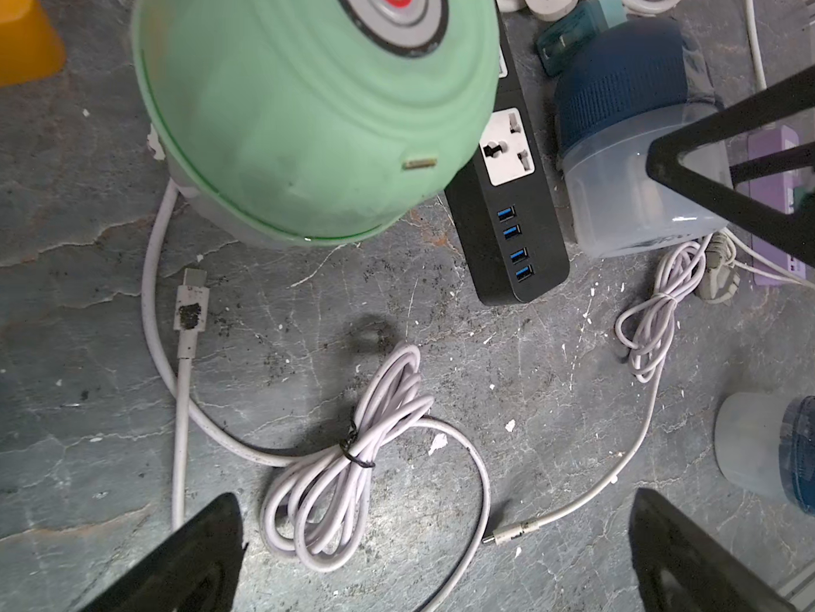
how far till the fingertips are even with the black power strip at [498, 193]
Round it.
roughly 14cm

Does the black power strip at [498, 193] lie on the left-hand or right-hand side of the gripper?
right

